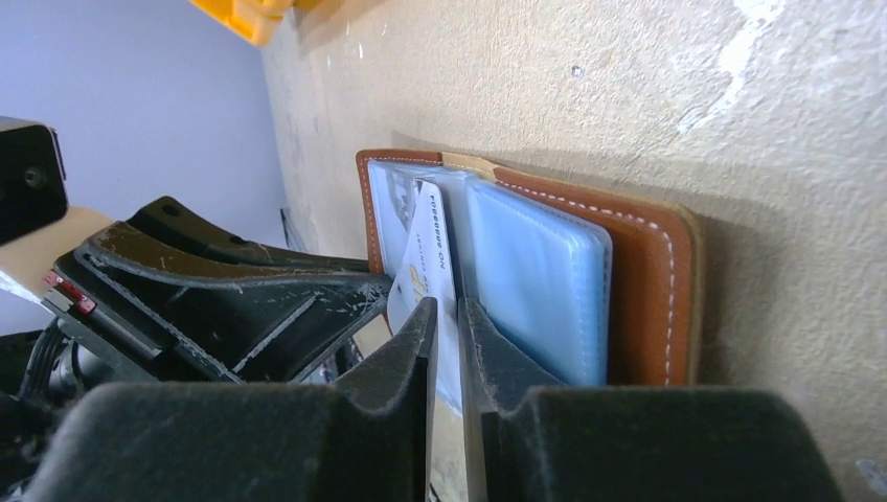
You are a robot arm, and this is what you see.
If the white credit card seen at x=423, y=279 started tipping sideways toward the wallet seen at x=605, y=246, which side of the white credit card seen at x=423, y=279, right or left as the camera sees it, would need a brace? Format: JSON
Answer: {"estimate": "right"}
Turn this picture upside down. Is the wallet seen at x=605, y=246 then on the right or left of the white credit card seen at x=423, y=279? Format: JSON
Answer: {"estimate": "left"}
Would the card holder seen at x=654, y=230 appear on the left or right if this photo were shown mirrored? Format: JSON
Answer: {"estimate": "left"}
